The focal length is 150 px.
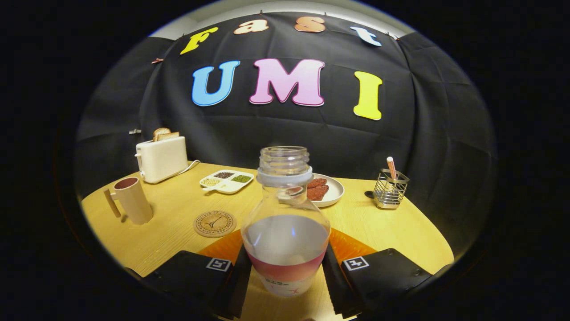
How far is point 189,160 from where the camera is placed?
0.73m

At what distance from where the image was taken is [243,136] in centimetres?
66.6

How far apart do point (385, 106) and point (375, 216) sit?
0.64 meters

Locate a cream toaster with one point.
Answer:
(162, 158)

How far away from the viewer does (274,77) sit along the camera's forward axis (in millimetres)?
570

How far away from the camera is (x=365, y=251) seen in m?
0.08

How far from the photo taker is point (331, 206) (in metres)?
0.35

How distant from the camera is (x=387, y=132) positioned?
0.61 metres

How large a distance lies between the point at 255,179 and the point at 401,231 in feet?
1.52

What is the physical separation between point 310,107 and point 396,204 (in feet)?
1.82

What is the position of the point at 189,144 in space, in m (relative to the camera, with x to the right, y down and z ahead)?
(-0.576, -0.147, 0.698)

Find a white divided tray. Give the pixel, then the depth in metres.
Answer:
[226,180], 0.419 metres

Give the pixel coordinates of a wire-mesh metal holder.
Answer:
(390,189)

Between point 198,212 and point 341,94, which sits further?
point 341,94

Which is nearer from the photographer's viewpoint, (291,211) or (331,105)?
(291,211)

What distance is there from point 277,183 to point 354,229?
0.859 feet

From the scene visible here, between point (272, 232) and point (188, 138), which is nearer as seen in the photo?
point (272, 232)

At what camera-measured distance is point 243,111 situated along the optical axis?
2.065ft

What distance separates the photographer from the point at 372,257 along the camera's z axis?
6.6 cm

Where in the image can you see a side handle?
(113, 205)

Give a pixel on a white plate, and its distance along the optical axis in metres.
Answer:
(331,191), 0.402 metres

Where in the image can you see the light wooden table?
(178,223)

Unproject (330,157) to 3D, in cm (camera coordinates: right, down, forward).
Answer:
(19.7, -4.7, 66.6)
